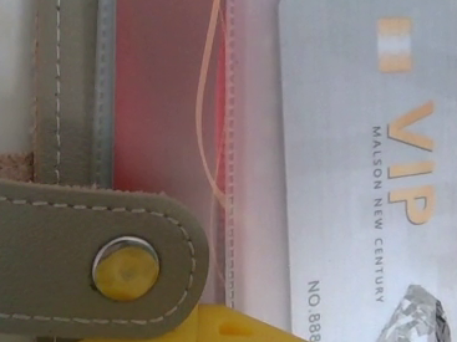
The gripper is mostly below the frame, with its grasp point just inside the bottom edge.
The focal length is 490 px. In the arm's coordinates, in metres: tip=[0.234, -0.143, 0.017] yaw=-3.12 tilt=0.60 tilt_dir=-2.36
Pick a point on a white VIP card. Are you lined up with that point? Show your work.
White VIP card: at (376, 195)
Going straight down, the gripper lands at: (183, 316)
Error right in the image ≈ 0.040 m
Error up in the image ≈ 0.023 m
Image right, in the arm's axes = (cos(yaw), sin(yaw)) = (cos(-3.12), sin(-3.12)) = (-1.000, -0.022)
Image up, in the arm's axes = (-sin(yaw), cos(yaw)) = (0.022, -1.000)
Move = error right × image right + error up × image up = 0.040 × (-1.000, -0.022) + 0.023 × (0.022, -1.000) = (-0.039, -0.024) m
Goal = tip + move = (0.234, -0.143) + (-0.039, -0.024) = (0.195, -0.167) m
Distance to move = √((-0.039)² + (-0.024)²) = 0.046 m
Lined up (within 0.02 m)? 0.046 ≥ 0.02, so no
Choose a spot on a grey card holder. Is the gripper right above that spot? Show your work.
Grey card holder: at (71, 34)
Going straight down, the gripper lands at: (183, 316)
Error right in the image ≈ -0.022 m
Error up in the image ≈ 0.054 m
Image right, in the arm's axes = (cos(yaw), sin(yaw)) = (cos(-3.12), sin(-3.12)) = (-1.000, -0.022)
Image up, in the arm's axes = (-sin(yaw), cos(yaw)) = (0.022, -1.000)
Move = error right × image right + error up × image up = -0.022 × (-1.000, -0.022) + 0.054 × (0.022, -1.000) = (0.023, -0.054) m
Goal = tip + move = (0.234, -0.143) + (0.023, -0.054) = (0.257, -0.197) m
Distance to move = √(0.023² + (-0.054)²) = 0.059 m
Lined up (within 0.02 m)? 0.059 ≥ 0.02, so no
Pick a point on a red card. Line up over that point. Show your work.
Red card: at (164, 71)
Going straight down, the gripper lands at: (183, 316)
Error right in the image ≈ -0.007 m
Error up in the image ≈ 0.048 m
Image right, in the arm's axes = (cos(yaw), sin(yaw)) = (cos(-3.12), sin(-3.12)) = (-1.000, -0.022)
Image up, in the arm's axes = (-sin(yaw), cos(yaw)) = (0.022, -1.000)
Move = error right × image right + error up × image up = -0.007 × (-1.000, -0.022) + 0.048 × (0.022, -1.000) = (0.008, -0.048) m
Goal = tip + move = (0.234, -0.143) + (0.008, -0.048) = (0.242, -0.191) m
Distance to move = √(0.008² + (-0.048)²) = 0.049 m
Lined up before moving (within 0.02 m)? 0.049 ≥ 0.02, so no
